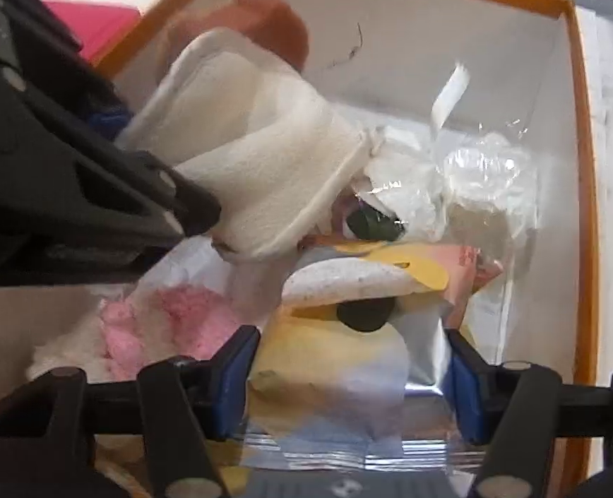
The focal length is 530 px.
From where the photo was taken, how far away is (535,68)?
279mm

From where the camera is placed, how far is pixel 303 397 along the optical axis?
0.345ft

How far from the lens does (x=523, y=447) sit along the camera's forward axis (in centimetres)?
6.5

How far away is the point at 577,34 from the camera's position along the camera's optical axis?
22.5 centimetres

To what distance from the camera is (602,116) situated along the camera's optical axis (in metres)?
0.354

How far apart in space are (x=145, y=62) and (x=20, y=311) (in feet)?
0.430

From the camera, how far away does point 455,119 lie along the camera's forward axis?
0.330 m

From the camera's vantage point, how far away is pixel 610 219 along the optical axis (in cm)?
29.4

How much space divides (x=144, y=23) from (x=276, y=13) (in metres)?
0.065

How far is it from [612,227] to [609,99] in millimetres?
143

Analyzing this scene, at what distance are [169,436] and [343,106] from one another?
1.030ft

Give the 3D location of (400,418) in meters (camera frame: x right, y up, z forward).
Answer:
(0.018, -0.033, 0.098)

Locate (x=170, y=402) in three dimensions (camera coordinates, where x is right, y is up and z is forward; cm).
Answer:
(-2.2, -2.5, 8.1)

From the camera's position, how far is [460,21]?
0.903 ft

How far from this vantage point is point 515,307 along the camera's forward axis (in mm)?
244

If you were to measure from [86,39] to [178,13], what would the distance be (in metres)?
0.059

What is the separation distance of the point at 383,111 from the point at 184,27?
17.4 centimetres

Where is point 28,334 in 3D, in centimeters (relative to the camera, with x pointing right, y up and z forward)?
(-11.9, -3.8, 20.3)
